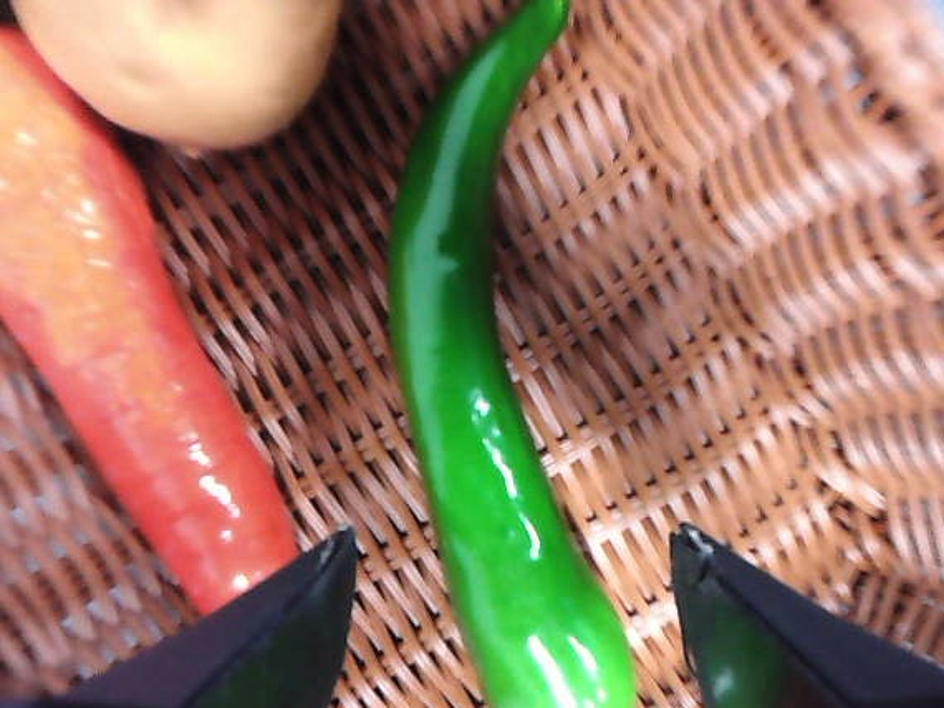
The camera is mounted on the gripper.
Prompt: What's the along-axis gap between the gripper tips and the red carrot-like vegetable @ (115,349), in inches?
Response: I'd say 0.8 inches.

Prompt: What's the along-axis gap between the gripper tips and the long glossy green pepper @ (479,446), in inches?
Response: I'd say 0.8 inches.

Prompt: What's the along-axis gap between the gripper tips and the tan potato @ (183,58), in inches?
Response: I'd say 0.7 inches.

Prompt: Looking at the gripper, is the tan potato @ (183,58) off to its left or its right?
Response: Confirmed: left.

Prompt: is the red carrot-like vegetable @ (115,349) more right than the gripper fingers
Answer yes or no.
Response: No.

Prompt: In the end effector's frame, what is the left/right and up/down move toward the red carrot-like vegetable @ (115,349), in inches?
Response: You'd move 2.9 inches left and 1.2 inches up.

